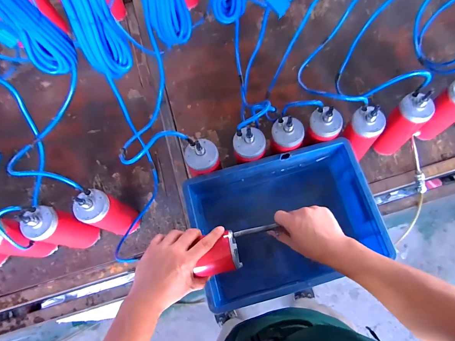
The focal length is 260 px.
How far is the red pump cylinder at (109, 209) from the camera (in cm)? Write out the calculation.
Edge pixels: (74, 198), (130, 226)
Real span ≈ 15.1 cm
Span in the image = √((130 - 74)² + (226 - 198)²) = 63 px
Depth = focal length × real span / span in the image = 260 × 15.1 / 63 = 62.3 cm
